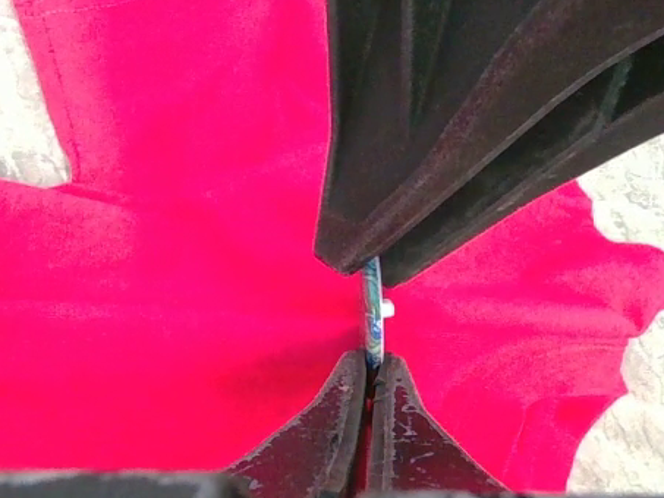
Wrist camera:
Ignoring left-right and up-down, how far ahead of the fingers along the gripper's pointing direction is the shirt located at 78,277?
5.4 centimetres more.
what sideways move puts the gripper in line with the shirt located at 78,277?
From here, 10.2 centimetres left.
